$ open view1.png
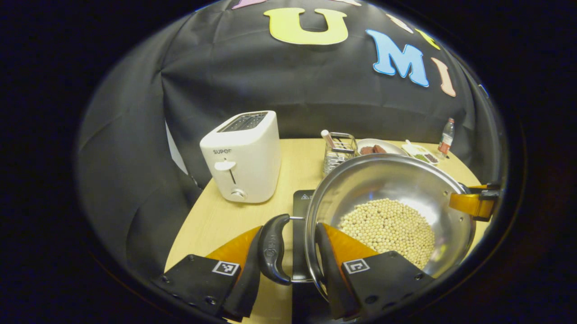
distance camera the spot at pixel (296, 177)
40.1 centimeters

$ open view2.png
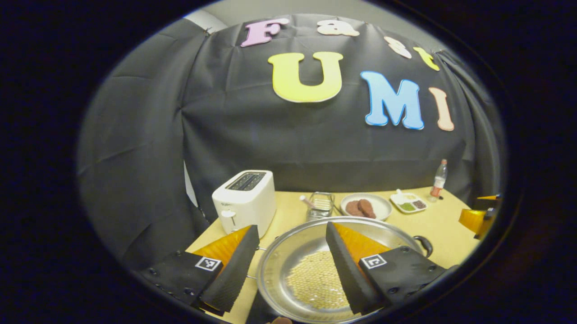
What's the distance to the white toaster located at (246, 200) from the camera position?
32.9 centimeters

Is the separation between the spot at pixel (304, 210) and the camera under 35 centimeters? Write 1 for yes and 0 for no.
0

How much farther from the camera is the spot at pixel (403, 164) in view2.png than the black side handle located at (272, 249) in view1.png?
47.2 centimeters

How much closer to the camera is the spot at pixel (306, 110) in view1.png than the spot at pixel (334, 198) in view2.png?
9.2 centimeters

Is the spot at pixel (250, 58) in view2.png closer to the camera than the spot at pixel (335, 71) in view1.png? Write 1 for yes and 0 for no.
0

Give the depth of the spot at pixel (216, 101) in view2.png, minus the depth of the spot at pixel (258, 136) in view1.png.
35.6 centimeters

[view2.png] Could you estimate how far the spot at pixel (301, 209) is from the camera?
55.3 centimeters

